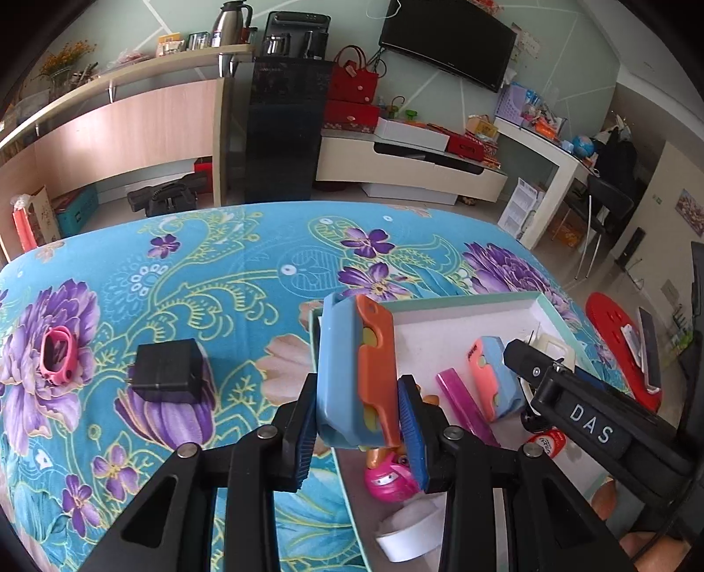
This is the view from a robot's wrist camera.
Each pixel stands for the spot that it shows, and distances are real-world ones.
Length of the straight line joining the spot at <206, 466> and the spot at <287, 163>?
About 122.1 cm.

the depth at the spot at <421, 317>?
About 24.7 cm.

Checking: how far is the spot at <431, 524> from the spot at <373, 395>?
roughly 8.2 cm

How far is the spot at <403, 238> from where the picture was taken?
Close to 34.1 cm.

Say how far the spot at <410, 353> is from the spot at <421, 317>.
Best guess: 4.0 cm.

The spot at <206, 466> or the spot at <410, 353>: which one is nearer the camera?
The spot at <206, 466> is the nearer one.

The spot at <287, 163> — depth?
I'd say 103.2 cm.

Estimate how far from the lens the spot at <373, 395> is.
Its depth is about 9.8 cm.

